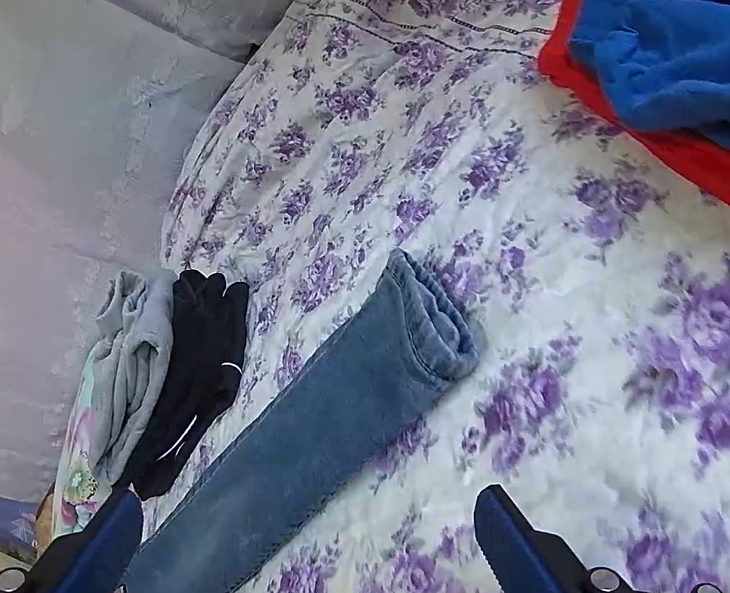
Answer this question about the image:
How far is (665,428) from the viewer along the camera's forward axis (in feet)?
0.365

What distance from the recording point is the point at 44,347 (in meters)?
0.772

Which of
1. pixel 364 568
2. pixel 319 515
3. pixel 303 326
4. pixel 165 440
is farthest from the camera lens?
pixel 165 440

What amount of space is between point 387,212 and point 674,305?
0.791 feet

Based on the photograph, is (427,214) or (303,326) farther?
(303,326)

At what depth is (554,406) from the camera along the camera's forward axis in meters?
0.151

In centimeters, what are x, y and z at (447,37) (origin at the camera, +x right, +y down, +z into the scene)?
(9.6, -28.5, 40.2)

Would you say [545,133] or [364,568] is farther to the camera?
[545,133]

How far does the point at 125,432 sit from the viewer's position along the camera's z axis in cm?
43.4

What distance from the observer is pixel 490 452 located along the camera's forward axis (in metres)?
0.164

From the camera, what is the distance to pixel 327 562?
200 millimetres

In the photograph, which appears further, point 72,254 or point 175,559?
point 72,254

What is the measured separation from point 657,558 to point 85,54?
811mm

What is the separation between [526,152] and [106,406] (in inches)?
18.93

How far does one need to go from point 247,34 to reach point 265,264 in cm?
37.6

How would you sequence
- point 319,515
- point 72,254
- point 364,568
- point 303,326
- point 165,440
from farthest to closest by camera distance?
1. point 72,254
2. point 165,440
3. point 303,326
4. point 319,515
5. point 364,568

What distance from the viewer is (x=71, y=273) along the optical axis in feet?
2.362

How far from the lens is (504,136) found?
0.265 m

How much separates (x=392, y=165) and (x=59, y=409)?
1029mm

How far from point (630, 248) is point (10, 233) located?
944 mm

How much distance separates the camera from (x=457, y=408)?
0.193 m

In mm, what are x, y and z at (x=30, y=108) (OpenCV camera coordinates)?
(-552, -364, 524)

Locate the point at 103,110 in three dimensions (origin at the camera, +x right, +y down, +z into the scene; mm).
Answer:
(-404, -325, 556)
